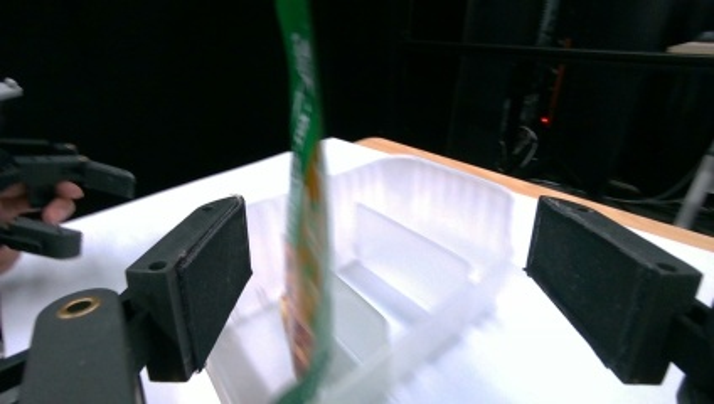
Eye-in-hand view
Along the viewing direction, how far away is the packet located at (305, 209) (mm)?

The depth is 155 mm.

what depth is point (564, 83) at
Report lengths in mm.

Close to 1769 mm.

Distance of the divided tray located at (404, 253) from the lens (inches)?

That's 11.8 in.

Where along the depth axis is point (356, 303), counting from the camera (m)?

Its depth is about 0.224 m.

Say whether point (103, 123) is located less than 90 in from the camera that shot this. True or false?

true

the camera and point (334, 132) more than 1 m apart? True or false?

true

